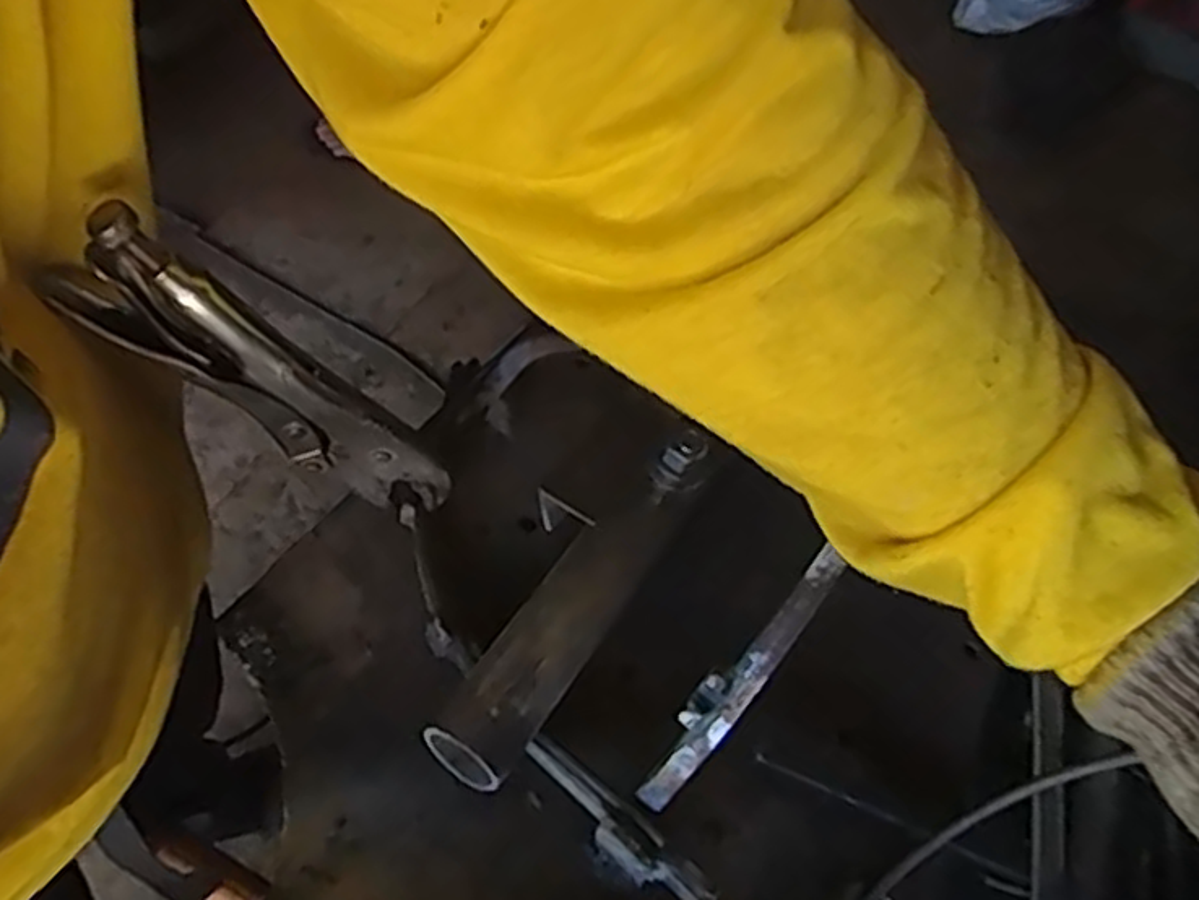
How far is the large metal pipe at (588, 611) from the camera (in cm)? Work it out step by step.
Edges: (703, 435), (450, 773)
Physical span across the line of sight ≈ 16.3 cm
Span in the image = sqrt((703 - 450)^2 + (773 - 435)^2) = 422 px
Focal length ≈ 980 px
Distance from the camera = focal length * physical span / span in the image = 980 * 16.3 / 422 = 37.9 cm
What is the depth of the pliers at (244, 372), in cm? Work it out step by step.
Edges: (86, 225), (442, 504)
Physical span across the line of sight ≈ 15.9 cm
Span in the image = sqrt((442 - 86)^2 + (504 - 225)^2) = 452 px
Distance from the camera = focal length * physical span / span in the image = 980 * 15.9 / 452 = 34.5 cm
